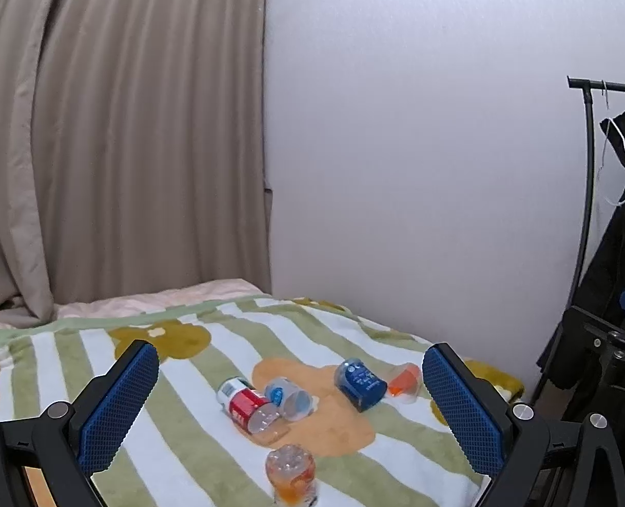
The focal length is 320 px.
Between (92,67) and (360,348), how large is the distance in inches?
48.78

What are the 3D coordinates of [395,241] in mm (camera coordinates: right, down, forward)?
(252, -37, 948)

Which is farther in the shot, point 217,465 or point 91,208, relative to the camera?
point 91,208

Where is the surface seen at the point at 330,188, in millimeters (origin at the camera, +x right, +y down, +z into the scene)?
(64, -225, 1091)

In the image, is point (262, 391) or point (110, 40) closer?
point (262, 391)

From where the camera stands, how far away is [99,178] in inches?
35.61

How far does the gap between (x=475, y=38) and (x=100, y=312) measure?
1388mm

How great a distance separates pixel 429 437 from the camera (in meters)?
0.428

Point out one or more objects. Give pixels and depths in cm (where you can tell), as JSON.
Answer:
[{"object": "clear cup", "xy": [289, 396]}, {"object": "red cup", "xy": [247, 403], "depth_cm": 44.8}, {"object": "striped flower blanket", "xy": [35, 400], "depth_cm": 38.5}, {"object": "small orange-and-clear cup", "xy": [404, 381]}, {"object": "dark blue cup", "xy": [359, 384], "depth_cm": 51.3}, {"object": "orange cup", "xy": [290, 475], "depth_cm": 29.0}]

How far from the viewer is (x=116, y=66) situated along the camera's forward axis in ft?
2.785

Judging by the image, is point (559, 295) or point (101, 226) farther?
point (101, 226)

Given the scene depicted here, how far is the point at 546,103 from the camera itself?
22.22 inches

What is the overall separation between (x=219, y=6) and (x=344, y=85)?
70.0 centimetres

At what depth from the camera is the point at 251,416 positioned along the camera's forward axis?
426 millimetres

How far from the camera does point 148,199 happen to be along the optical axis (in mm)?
1033

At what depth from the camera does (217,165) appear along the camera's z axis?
119.2cm

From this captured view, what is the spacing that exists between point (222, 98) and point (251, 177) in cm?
35.4

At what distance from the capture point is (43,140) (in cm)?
71.5
